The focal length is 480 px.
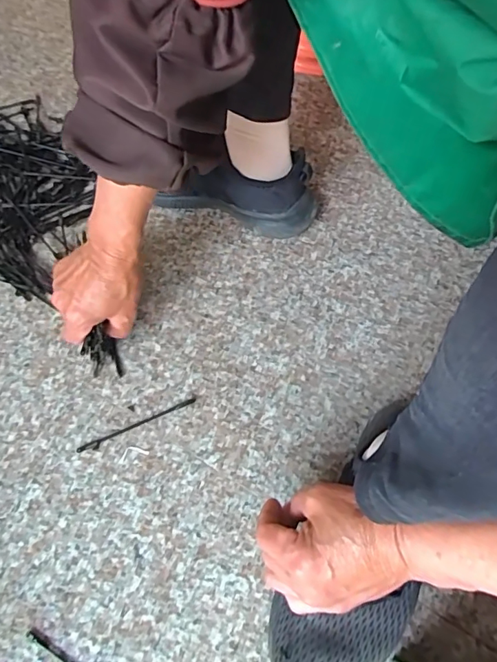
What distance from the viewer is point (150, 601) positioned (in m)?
0.391

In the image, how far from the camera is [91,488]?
43.1cm

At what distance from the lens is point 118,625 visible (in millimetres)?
382

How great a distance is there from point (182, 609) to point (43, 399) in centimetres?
22.9

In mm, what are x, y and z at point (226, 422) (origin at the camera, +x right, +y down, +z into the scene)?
(-21, 88, 466)

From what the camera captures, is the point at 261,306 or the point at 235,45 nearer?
the point at 235,45

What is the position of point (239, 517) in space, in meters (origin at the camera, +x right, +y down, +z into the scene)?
(-0.008, 0.165, 0.425)

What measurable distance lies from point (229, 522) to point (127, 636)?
0.379 feet

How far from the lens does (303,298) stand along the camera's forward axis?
1.757ft

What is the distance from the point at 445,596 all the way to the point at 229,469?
0.207 m

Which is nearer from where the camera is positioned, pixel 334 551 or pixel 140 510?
pixel 334 551

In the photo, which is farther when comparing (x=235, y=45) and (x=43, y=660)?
(x=43, y=660)

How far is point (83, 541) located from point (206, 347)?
0.210 metres

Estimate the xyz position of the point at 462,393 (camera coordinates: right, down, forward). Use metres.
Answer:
(0.089, 0.026, 0.199)

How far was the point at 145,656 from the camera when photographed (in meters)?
0.373

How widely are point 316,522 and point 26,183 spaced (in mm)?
514

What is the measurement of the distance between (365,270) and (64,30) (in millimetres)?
607

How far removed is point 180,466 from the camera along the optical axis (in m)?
0.445

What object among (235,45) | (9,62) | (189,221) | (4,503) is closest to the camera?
(235,45)

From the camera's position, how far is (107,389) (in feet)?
1.565

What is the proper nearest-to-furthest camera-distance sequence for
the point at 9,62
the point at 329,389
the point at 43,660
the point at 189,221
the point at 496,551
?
the point at 496,551
the point at 43,660
the point at 329,389
the point at 189,221
the point at 9,62

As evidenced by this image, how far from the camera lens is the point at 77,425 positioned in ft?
1.505

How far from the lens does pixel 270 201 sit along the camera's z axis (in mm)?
541
